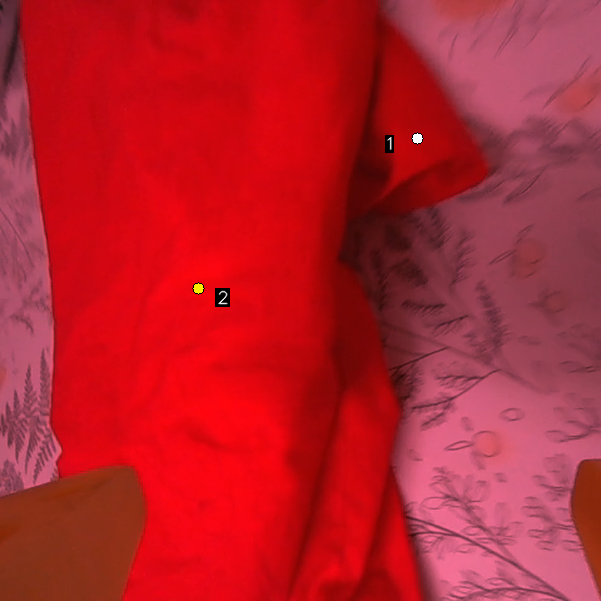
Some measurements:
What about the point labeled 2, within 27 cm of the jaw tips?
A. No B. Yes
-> B.
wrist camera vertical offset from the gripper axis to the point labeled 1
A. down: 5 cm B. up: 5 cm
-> B.
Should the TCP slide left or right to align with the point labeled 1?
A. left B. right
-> B.
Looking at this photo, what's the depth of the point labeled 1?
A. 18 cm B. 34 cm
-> A.
